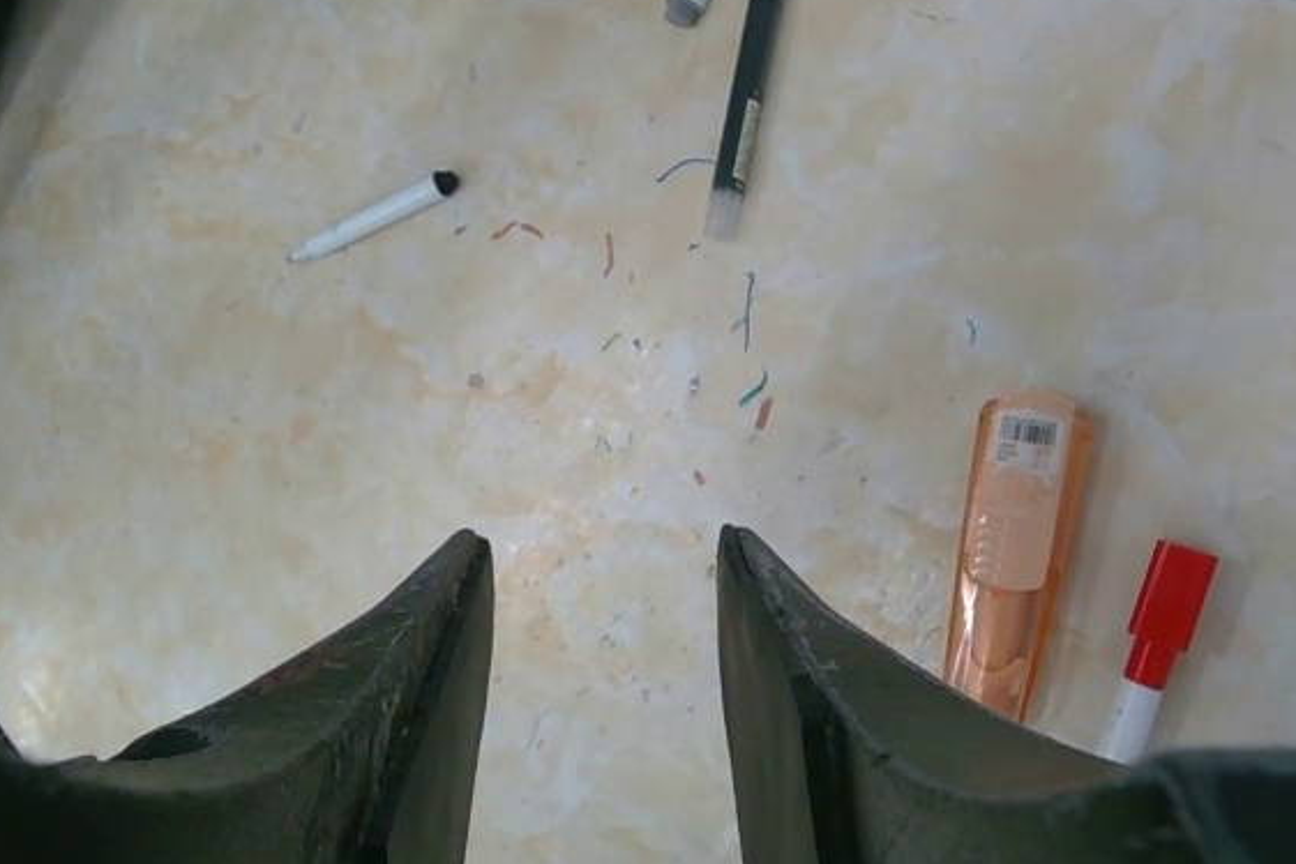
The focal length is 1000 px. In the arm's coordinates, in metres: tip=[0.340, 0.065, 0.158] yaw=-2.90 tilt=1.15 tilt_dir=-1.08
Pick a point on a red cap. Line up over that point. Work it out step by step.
Red cap: pixel (1179, 579)
Spot straight below the gripper: (861, 591)
Offset right in the picture ≈ 0.078 m
Offset up in the picture ≈ 0.001 m
Picture right, in the arm's axes = (cos(yaw), sin(yaw)) = (cos(-2.90), sin(-2.90)) = (-0.971, -0.239)
Picture up, in the arm's axes = (-sin(yaw), cos(yaw)) = (0.239, -0.971)
Move = offset right × picture right + offset up × picture up = 0.078 × (-0.971, -0.239) + 0.001 × (0.239, -0.971) = (-0.075, -0.020) m
Goal = tip + move = (0.340, 0.065) + (-0.075, -0.020) = (0.265, 0.045) m
Distance to move = √((-0.075)² + (-0.020)²) = 0.078 m
Lined up to begin with (within 0.02 m)? 0.078 ≥ 0.02, so no
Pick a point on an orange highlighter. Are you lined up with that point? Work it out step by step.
Orange highlighter: pixel (1036, 429)
Spot straight below the gripper: (861, 591)
Offset right in the picture ≈ 0.050 m
Offset up in the picture ≈ 0.038 m
Picture right, in the arm's axes = (cos(yaw), sin(yaw)) = (cos(-2.90), sin(-2.90)) = (-0.971, -0.239)
Picture up, in the arm's axes = (-sin(yaw), cos(yaw)) = (0.239, -0.971)
Move = offset right × picture right + offset up × picture up = 0.050 × (-0.971, -0.239) + 0.038 × (0.239, -0.971) = (-0.039, -0.049) m
Goal = tip + move = (0.340, 0.065) + (-0.039, -0.049) = (0.301, 0.016) m
Distance to move = √((-0.039)² + (-0.049)²) = 0.063 m
Lined up (within 0.02 m)? 0.063 ≥ 0.02, so no
